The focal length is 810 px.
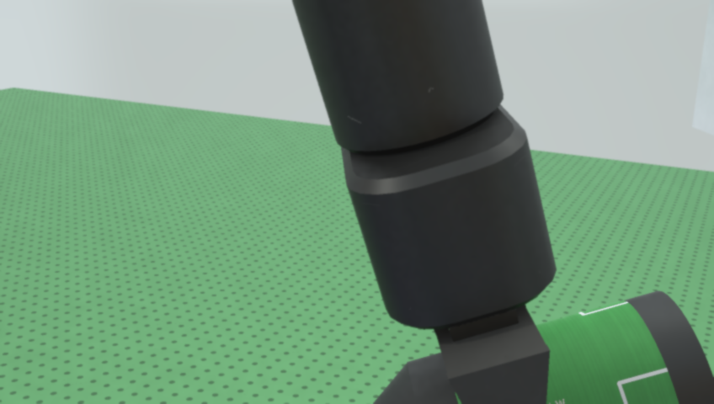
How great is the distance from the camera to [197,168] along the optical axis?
4.058 metres

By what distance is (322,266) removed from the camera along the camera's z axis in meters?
2.848

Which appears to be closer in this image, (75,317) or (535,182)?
(535,182)

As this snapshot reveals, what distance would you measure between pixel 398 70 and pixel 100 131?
4.834 m

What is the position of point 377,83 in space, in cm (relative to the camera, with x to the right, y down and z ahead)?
(0.6, -3.7, 25.3)

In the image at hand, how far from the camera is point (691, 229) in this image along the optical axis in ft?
10.778

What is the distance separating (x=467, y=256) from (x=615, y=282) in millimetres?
2648

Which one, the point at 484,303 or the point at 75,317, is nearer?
the point at 484,303

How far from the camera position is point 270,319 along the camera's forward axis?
243.9 cm

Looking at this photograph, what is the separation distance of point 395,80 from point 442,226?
0.156 feet

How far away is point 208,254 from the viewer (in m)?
2.940

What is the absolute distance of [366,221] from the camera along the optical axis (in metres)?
0.256

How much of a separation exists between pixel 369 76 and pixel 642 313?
0.151 meters

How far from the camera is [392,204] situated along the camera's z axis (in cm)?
24.6

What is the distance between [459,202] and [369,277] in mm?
2529

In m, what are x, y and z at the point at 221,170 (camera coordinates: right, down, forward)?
(-0.672, -0.157, 4.035)

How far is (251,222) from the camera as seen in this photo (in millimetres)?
3285

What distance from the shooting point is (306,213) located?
340.8cm

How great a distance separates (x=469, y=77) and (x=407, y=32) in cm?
2.6

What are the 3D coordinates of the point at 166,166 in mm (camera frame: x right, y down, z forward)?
(-962, -181, 4095)
